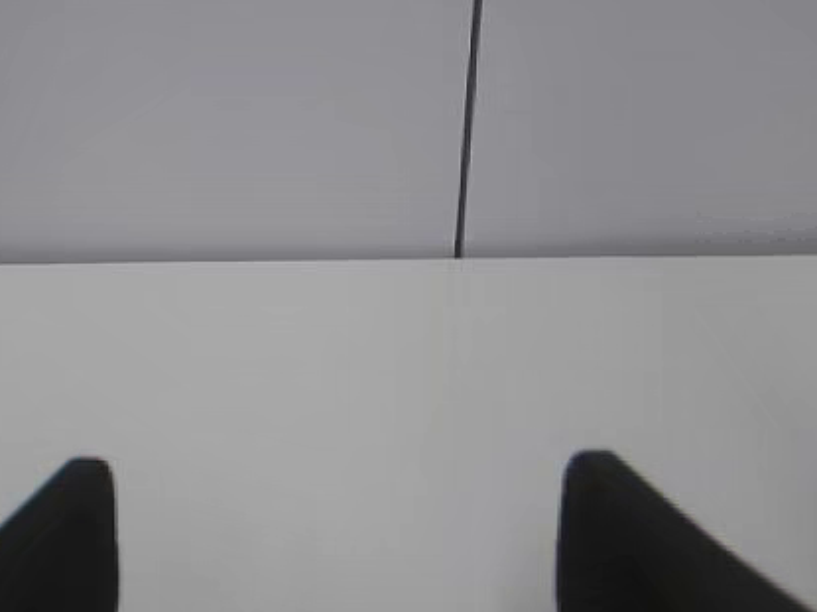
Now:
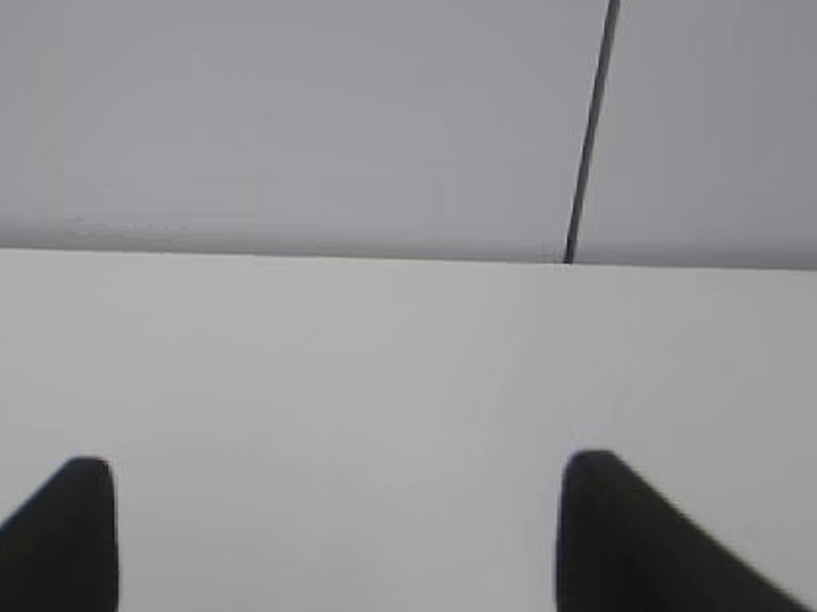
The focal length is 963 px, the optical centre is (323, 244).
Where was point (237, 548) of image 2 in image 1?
[339, 464]
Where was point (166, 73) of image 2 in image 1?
[294, 124]
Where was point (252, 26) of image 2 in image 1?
[363, 90]
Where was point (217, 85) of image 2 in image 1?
[332, 135]
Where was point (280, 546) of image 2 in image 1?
[371, 465]
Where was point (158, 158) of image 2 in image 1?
[282, 190]
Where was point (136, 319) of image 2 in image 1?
[260, 311]
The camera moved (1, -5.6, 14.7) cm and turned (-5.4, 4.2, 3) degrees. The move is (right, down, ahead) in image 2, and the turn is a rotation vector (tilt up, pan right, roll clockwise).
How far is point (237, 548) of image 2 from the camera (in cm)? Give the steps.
Match in image 1: (339, 464)
Lens distortion: small
With the camera's turn undone = (339, 464) rotated by (5.4, -4.2, -3) degrees = (278, 371)
Shift in y = 371 - 548 = -177 px
Pixels from centre = 371 - 244 = 127 px
Depth = (focal length * move down - pixels from centre * move ahead) / shift = (963 * (-5.6) - 127 * 14.7) / (-177) = (-5392.8 - 1866.9) / (-177) = -7259.7 / (-177) = 41.0 cm
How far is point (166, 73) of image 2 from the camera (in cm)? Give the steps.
Match in image 1: (294, 124)
Lens distortion: small
With the camera's turn undone = (294, 124) rotated by (5.4, -4.2, -3) degrees = (213, 33)
Shift in x = 213 - 166 = 47 px
Pixels from centre = 213 - 323 = -110 px
Depth = (focal length * move right - pixels from centre * move ahead) / shift = (963 * 1 - (-110) * 14.7) / 47 = (963 - (-1617)) / 47 = 2580 / 47 = 54.9 cm
